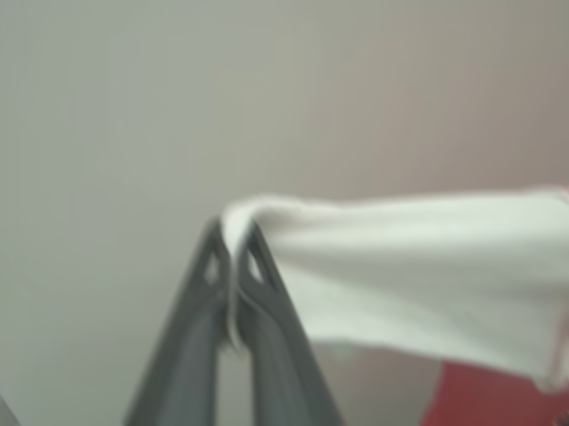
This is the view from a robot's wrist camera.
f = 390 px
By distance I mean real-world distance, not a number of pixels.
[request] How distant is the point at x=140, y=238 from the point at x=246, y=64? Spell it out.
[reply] Nineteen centimetres
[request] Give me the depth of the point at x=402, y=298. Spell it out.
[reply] Fourteen centimetres
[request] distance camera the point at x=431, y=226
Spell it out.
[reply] Thirteen centimetres
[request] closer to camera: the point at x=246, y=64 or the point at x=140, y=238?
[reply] The point at x=246, y=64
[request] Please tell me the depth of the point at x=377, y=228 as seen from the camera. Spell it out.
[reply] Thirteen centimetres
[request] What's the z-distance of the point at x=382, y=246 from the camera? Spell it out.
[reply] Thirteen centimetres
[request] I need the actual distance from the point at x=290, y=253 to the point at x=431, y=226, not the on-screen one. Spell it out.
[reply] Five centimetres
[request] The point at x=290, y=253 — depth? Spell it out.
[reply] Twelve centimetres
